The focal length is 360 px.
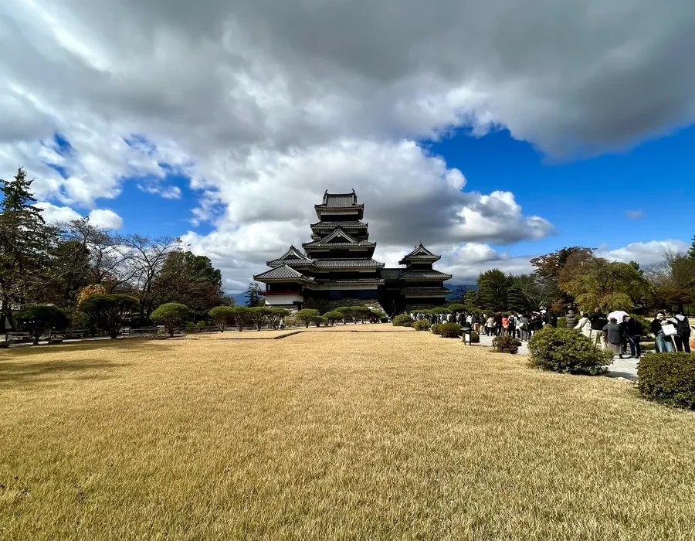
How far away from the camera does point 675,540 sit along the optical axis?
2.41 meters

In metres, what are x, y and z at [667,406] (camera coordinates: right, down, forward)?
(5.08, 2.15, 5.67)

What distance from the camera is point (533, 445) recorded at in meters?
4.00

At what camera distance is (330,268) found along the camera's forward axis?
4147 centimetres

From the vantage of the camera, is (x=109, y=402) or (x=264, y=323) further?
(x=264, y=323)

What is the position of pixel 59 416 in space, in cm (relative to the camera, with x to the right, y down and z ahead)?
(-420, 213, 521)

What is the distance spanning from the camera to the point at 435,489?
9.95ft

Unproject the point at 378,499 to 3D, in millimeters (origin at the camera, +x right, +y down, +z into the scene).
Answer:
(245, 1839, 2867)

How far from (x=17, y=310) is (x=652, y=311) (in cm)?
5146

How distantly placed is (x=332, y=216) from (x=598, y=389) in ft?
137

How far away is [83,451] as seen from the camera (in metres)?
3.85

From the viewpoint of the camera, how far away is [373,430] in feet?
14.6

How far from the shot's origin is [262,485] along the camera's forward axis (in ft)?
10.0

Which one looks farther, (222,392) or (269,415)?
(222,392)

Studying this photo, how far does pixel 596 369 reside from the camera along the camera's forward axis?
8.27 m

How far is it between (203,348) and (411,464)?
1244cm

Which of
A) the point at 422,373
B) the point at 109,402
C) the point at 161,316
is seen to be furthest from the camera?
the point at 161,316

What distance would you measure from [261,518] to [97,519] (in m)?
1.19

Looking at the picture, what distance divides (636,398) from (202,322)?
2673cm

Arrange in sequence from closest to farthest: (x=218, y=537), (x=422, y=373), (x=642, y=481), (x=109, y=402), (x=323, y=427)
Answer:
(x=218, y=537)
(x=642, y=481)
(x=323, y=427)
(x=109, y=402)
(x=422, y=373)

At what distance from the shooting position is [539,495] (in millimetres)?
2938

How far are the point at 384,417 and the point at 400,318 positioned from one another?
2508cm

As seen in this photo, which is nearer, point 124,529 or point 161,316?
point 124,529
